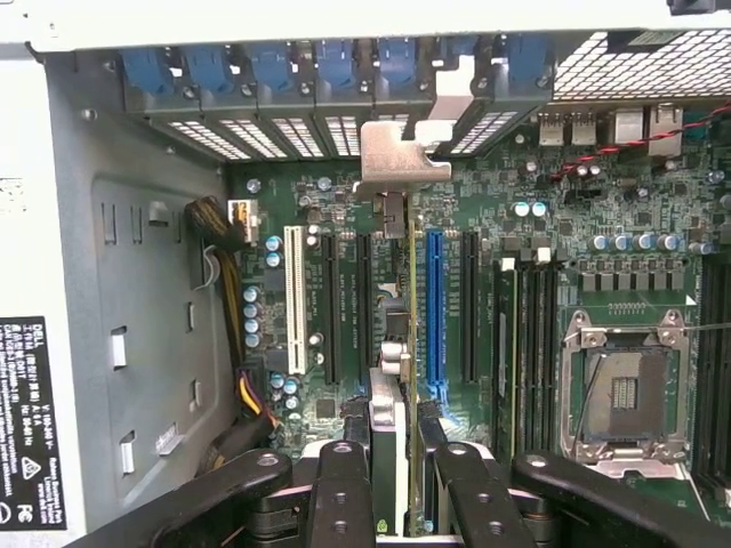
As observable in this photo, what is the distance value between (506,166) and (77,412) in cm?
23.7

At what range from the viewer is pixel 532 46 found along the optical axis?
13.8 centimetres

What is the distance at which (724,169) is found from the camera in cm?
26.0

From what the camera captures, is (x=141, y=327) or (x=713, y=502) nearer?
(x=141, y=327)

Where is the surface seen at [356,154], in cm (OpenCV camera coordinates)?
(-0.4, -6.9, 24.8)

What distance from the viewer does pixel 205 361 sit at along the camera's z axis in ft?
0.76

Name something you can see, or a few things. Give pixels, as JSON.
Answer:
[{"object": "gpu", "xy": [410, 344]}]

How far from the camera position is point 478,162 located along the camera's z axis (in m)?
0.26

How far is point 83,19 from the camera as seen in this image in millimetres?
112

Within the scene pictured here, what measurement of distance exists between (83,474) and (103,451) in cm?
1.0

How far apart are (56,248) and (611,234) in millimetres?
271

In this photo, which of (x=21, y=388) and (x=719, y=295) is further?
(x=719, y=295)

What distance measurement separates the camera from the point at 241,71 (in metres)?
0.15

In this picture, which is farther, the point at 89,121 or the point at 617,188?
the point at 617,188

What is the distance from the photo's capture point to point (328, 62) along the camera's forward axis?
0.14 m

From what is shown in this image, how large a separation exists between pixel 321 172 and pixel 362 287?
0.233 feet

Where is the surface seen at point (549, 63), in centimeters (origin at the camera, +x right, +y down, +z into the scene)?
(6.3, -7.3, 15.1)

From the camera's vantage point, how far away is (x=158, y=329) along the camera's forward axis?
18.2cm
